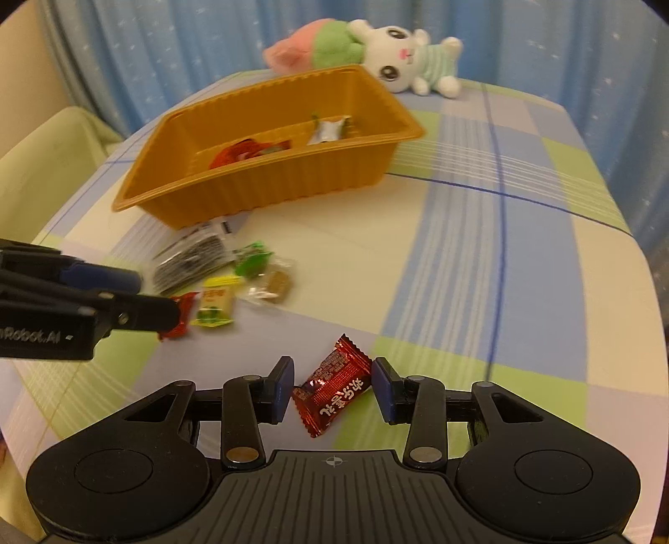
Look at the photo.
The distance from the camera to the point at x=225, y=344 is 20.2 centimeters.
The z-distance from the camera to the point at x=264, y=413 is 8.9 centimeters.
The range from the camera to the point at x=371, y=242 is 24.1 centimeters.
